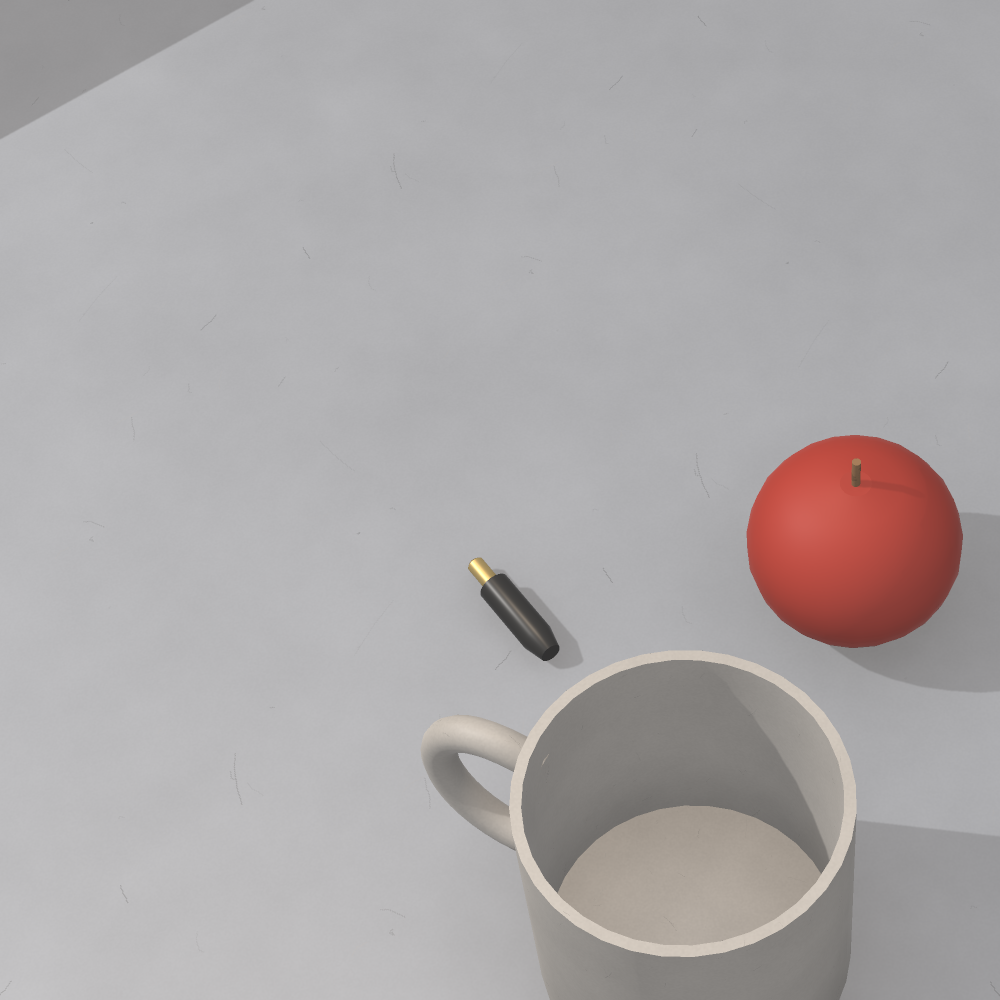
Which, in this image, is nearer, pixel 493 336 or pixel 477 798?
pixel 477 798

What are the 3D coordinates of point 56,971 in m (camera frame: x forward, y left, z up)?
(0.661, 0.125, -0.133)

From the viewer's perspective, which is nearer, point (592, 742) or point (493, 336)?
point (592, 742)

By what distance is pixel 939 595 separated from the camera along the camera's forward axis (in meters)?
0.67

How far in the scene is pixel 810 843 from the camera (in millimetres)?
645

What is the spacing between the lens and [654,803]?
2.176 feet

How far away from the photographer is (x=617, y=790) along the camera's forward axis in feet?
2.13

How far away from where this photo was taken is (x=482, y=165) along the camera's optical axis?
2.715ft

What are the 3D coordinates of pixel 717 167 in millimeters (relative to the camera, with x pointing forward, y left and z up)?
(815, -76, 116)

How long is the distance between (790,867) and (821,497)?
10.4 cm

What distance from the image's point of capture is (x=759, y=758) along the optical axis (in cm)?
63.3

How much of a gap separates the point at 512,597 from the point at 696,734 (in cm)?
9.5

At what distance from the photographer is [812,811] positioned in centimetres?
62.9

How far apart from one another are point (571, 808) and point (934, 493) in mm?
137

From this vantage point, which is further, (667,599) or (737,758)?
(667,599)

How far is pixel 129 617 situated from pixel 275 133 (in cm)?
20.9

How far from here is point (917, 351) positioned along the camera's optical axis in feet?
2.49

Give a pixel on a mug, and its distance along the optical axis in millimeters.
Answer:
(672, 831), 662 millimeters
